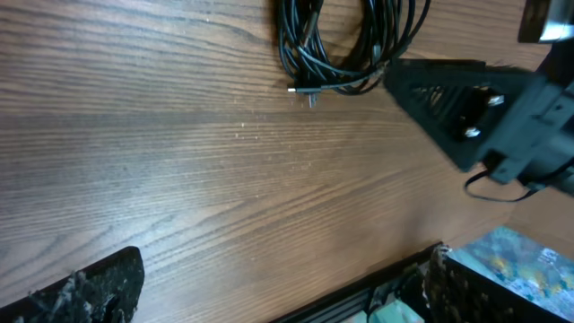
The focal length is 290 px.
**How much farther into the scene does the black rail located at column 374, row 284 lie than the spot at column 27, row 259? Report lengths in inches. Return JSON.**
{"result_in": 11}

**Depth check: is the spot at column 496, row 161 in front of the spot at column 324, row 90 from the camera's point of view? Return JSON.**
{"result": true}

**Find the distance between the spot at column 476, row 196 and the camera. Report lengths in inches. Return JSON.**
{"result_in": 26}

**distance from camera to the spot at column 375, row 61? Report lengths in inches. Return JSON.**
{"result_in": 12}

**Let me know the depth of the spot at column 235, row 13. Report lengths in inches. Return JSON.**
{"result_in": 9}

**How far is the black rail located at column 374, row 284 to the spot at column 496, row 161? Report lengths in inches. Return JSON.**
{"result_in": 14}

